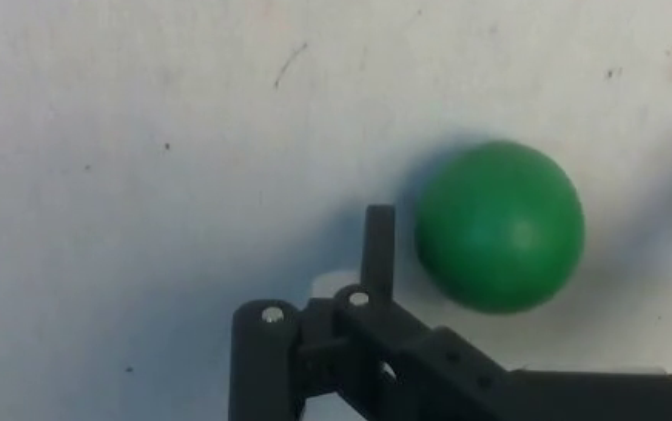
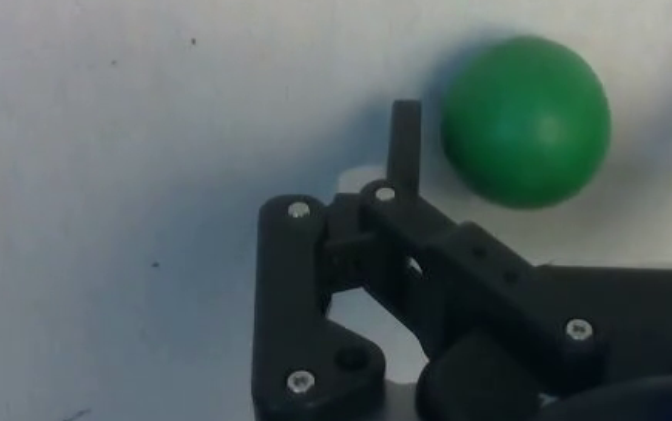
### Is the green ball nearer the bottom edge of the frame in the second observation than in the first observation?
no

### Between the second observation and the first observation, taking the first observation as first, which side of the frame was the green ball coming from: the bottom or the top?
the bottom

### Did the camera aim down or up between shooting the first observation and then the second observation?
down

